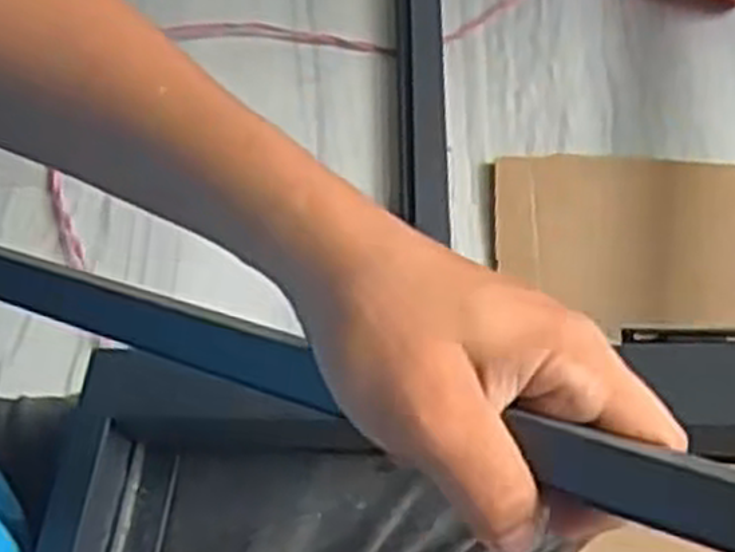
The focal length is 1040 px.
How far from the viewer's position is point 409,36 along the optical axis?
111.9 cm

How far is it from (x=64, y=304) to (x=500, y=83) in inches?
30.46

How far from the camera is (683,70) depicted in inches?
43.29

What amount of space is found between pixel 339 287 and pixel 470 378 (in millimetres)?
48

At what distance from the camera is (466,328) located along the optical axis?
29.3cm

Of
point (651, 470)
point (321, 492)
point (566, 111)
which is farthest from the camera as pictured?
point (566, 111)

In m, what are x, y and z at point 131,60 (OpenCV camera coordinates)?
(-0.078, -0.071, 0.342)

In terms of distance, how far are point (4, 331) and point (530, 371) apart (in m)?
0.736

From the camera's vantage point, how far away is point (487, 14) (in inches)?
44.31

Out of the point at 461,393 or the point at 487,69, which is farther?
the point at 487,69

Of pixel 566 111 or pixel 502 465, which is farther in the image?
pixel 566 111

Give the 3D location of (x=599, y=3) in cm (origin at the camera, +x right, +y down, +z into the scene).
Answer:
(25.0, -29.4, 112.6)

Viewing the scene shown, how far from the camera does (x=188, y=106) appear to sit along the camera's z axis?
0.335 meters

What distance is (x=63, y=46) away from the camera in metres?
0.346

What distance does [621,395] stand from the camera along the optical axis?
11.94 inches

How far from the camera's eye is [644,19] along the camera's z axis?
1125mm

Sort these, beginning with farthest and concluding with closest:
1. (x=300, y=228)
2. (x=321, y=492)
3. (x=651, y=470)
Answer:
(x=321, y=492), (x=300, y=228), (x=651, y=470)

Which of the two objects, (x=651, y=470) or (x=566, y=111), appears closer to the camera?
(x=651, y=470)

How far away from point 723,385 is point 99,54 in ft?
0.845

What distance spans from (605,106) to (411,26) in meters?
0.226

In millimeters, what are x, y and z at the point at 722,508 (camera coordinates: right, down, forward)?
(90, 59, 265)

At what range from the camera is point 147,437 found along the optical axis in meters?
0.483
